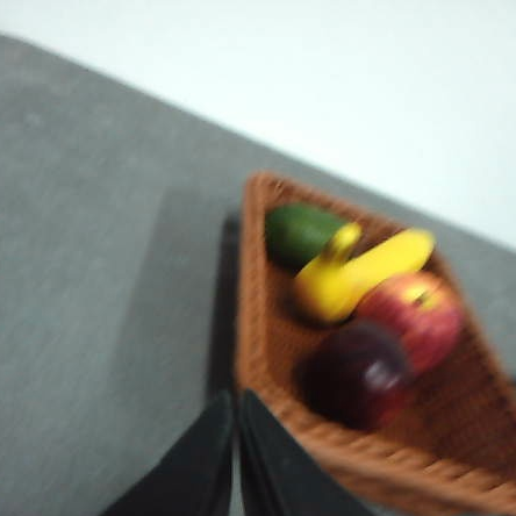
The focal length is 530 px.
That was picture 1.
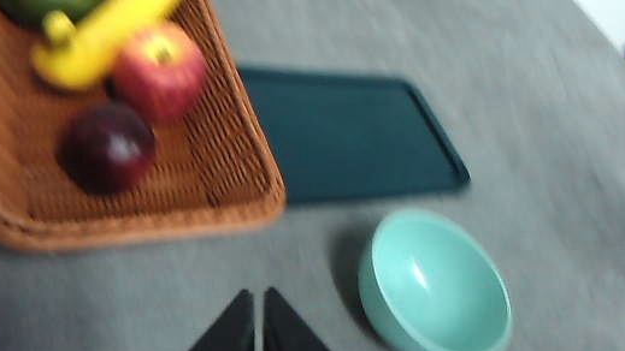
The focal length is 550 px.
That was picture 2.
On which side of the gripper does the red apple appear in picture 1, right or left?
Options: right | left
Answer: right
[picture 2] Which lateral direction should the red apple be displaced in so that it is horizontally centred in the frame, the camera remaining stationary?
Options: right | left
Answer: right
